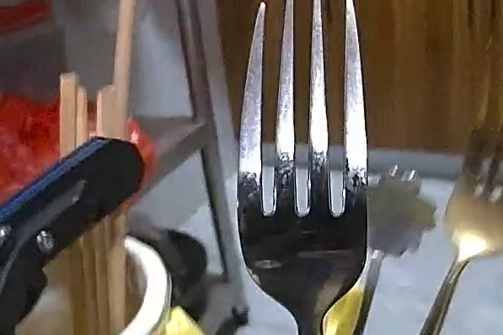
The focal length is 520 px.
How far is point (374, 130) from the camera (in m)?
1.548
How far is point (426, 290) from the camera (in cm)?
115.5
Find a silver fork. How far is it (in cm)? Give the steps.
Location: (303, 260)
Endpoints: (254, 278), (356, 278)
Span in pixels = 356 - 254 = 102 px
Real span ≈ 2.3 cm
Depth = focal length * real span / span in pixels = 520 * 2.3 / 102 = 11.7 cm
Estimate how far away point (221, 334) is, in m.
1.043
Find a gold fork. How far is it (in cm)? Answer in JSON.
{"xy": [490, 210], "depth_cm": 14.2}
